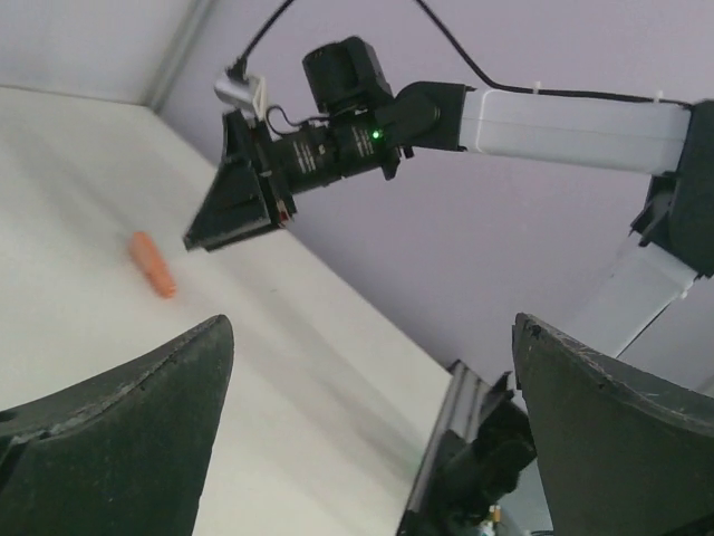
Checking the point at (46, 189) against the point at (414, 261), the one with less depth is the point at (46, 189).
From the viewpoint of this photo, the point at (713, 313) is 686 millimeters away.
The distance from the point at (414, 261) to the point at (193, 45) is 543 millimeters.
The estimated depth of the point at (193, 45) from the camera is 851 millimeters.
